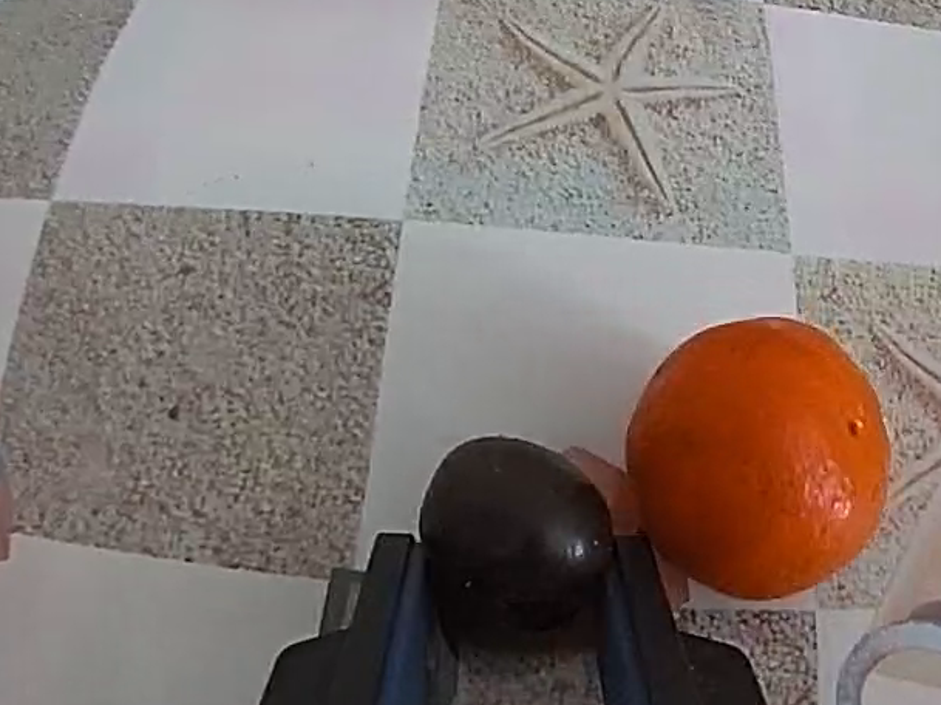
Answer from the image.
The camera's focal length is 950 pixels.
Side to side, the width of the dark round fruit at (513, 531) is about 2 cm.
